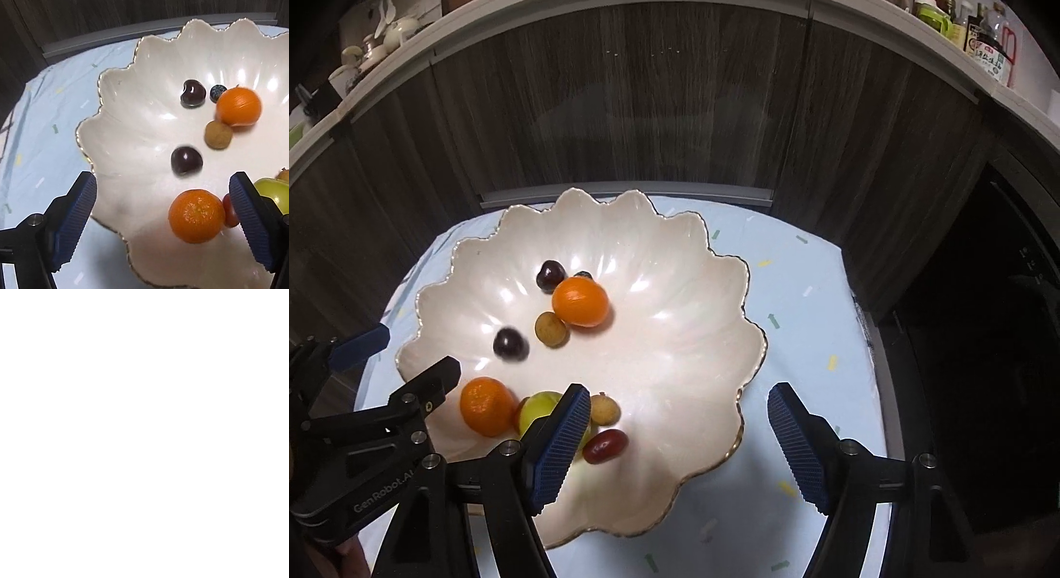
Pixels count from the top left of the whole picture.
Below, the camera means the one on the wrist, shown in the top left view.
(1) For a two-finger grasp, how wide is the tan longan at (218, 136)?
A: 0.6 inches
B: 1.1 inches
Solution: B
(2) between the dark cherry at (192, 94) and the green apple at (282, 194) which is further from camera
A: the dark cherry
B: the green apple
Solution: A
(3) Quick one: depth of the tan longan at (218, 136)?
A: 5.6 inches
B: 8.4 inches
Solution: B
